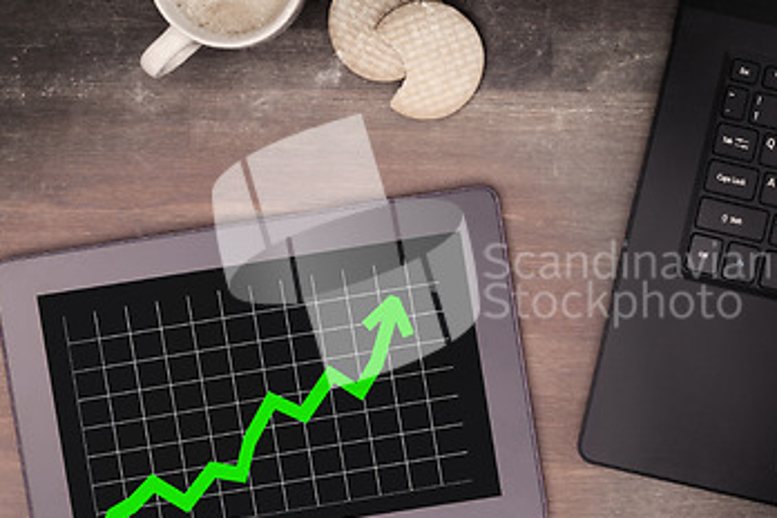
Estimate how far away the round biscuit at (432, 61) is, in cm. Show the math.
Edge pixels: (431, 2), (431, 121)
Actual span ≈ 8.8 cm
Apparent span = 121 - 2 = 119 px
Focal length ≈ 950 px
Distance = focal length * actual span / apparent span = 950 * 8.8 / 119 = 70.3 cm
